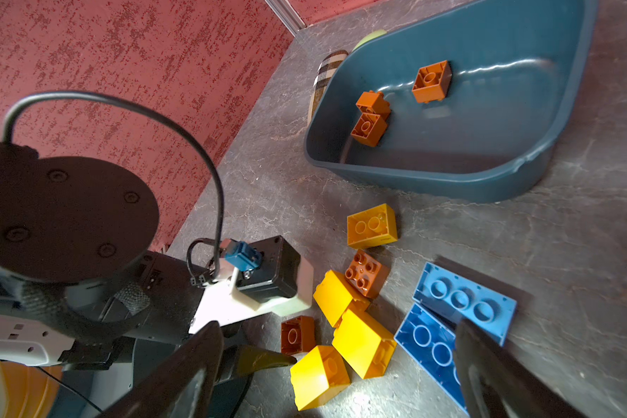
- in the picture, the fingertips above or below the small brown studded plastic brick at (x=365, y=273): Below.
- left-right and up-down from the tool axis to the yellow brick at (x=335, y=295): Right 3 mm / down 88 mm.
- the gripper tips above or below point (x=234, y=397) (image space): Above.
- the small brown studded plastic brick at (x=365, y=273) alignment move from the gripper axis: Right 32 mm / down 72 mm.
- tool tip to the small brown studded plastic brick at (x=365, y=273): 136 mm.
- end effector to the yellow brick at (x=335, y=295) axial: 100 mm.
